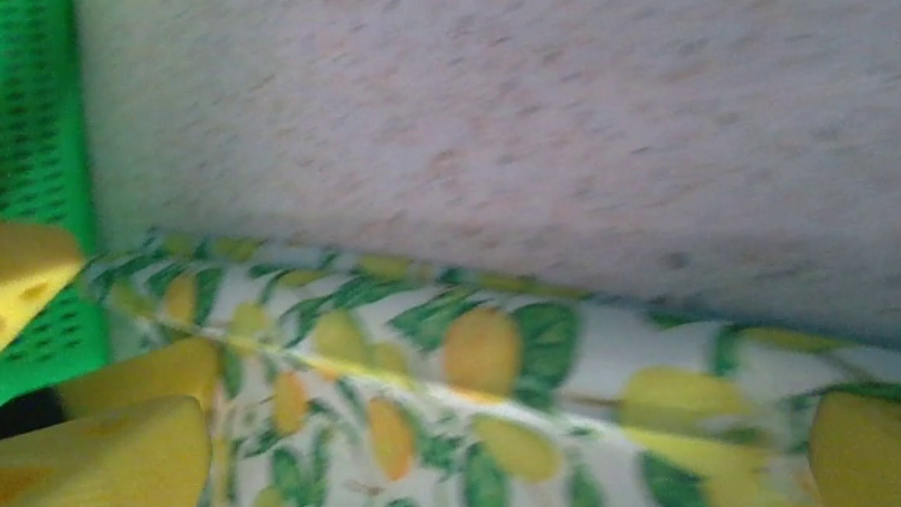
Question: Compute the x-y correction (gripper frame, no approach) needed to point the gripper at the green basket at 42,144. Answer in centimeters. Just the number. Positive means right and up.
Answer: (-23.3, -3.7)

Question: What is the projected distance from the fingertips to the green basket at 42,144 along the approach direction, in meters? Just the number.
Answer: 0.216

